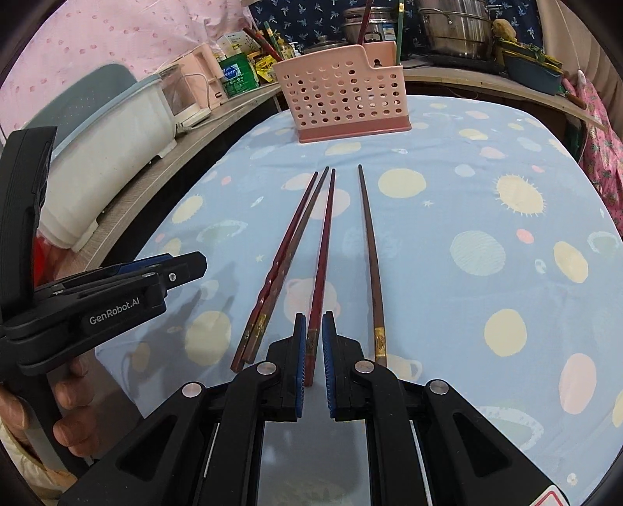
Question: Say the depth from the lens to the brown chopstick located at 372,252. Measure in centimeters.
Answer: About 19.0 centimeters

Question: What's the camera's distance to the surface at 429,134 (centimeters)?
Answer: About 28.6 centimeters

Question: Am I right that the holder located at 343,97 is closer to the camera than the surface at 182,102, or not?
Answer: Yes

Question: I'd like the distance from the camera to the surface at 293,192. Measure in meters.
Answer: About 0.278 meters

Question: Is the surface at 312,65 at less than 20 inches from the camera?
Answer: Yes

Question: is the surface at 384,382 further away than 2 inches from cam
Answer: Yes

